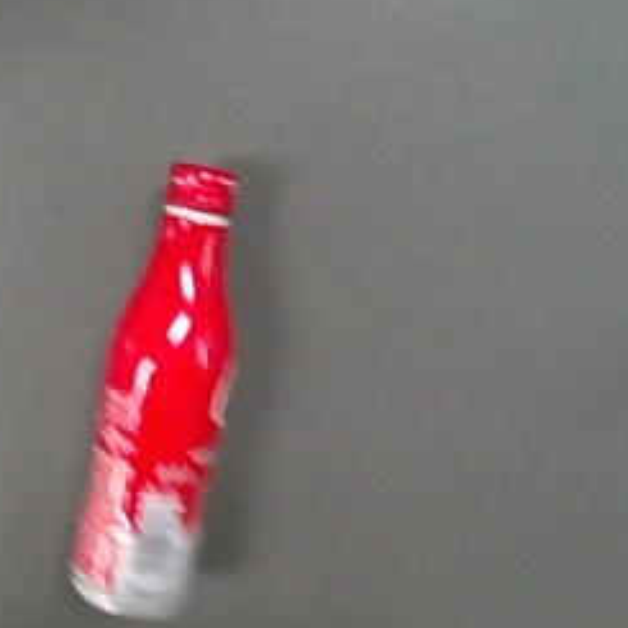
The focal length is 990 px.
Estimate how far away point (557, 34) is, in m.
0.412
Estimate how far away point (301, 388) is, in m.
0.445
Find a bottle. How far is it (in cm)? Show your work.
Pixel: (170, 370)
Edge pixels: (122, 612), (209, 167)
Apparent span = √((209 − 122)² + (612 − 167)²) = 453 px
Physical span ≈ 18.6 cm
Depth = focal length × physical span ÷ apparent span = 990 × 18.6 ÷ 453 = 40.6 cm
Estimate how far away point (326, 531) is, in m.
0.458
